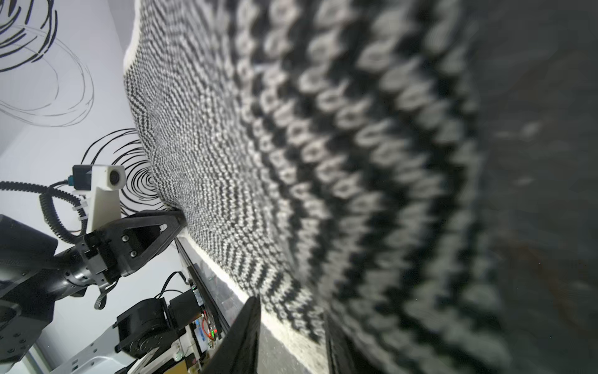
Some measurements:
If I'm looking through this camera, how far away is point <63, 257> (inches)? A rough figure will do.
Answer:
10 inches
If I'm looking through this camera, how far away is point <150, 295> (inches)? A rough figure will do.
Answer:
29 inches
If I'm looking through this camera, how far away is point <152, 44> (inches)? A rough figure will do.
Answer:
6 inches
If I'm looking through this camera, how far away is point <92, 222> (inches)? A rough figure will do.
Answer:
10 inches
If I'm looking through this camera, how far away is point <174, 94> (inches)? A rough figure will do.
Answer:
6 inches
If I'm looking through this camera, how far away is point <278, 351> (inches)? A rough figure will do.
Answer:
8 inches
